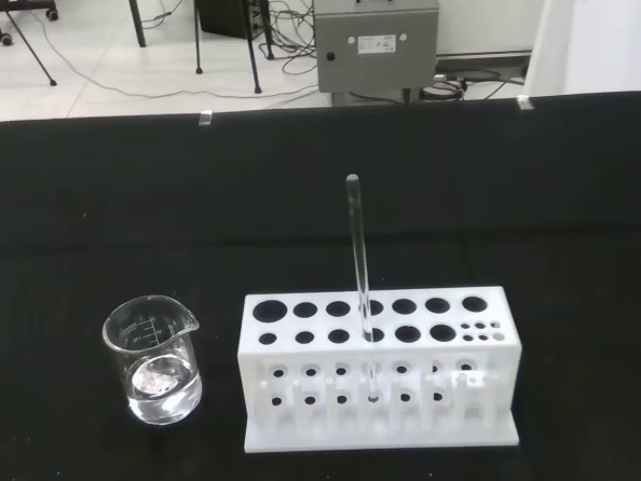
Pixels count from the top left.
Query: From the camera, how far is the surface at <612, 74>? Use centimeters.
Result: 143.1 cm.
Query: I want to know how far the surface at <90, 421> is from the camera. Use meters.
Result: 0.597 m.
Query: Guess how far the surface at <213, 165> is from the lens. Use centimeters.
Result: 93.1 cm.
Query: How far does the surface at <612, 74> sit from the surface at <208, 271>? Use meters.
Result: 1.092 m.
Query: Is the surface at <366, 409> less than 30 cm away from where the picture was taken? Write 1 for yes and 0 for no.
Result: 0
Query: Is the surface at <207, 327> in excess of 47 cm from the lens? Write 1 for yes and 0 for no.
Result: 1
